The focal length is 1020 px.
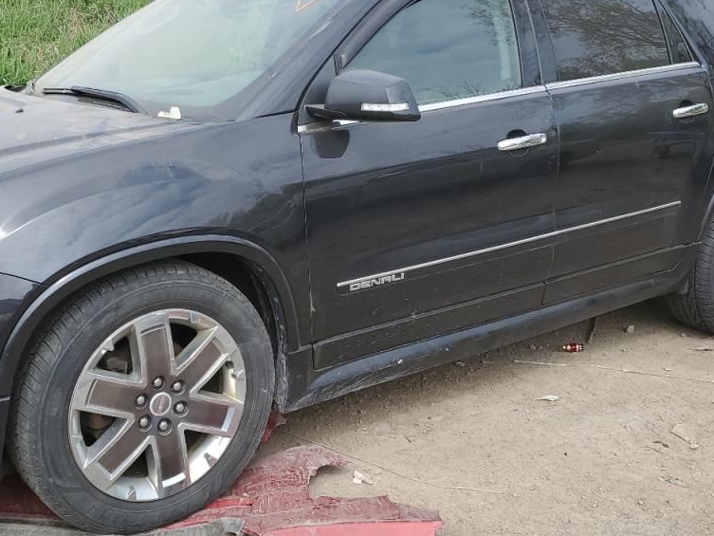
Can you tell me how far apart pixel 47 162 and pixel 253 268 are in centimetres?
71

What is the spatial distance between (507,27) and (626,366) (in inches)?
64.1

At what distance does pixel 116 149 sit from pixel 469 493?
159cm

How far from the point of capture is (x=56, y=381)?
2.69m

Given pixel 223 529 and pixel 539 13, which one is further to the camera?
pixel 539 13

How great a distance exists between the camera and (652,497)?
3417 mm

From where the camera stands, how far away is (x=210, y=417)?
3041 mm

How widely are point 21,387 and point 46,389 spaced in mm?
77

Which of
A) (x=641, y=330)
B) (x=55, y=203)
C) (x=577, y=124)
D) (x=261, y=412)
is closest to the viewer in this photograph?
(x=55, y=203)

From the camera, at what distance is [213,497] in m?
3.13

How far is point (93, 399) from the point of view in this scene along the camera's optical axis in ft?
9.14

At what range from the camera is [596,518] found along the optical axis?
10.7 feet

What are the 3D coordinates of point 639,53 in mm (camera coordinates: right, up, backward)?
(1149, 877, -4250)

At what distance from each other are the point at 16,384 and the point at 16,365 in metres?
0.08

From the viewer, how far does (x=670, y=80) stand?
4296mm

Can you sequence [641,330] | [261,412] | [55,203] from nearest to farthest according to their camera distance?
[55,203] < [261,412] < [641,330]

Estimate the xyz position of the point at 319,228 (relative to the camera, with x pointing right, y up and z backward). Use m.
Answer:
(-0.12, 0.13, -3.19)

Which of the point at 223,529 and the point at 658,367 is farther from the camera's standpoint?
the point at 658,367

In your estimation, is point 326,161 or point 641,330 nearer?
point 326,161

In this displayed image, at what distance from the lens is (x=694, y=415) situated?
13.4 ft

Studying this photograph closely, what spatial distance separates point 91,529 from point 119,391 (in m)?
0.44

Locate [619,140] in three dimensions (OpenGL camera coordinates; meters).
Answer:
(1.01, 0.49, -4.03)

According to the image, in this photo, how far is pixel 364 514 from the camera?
303cm
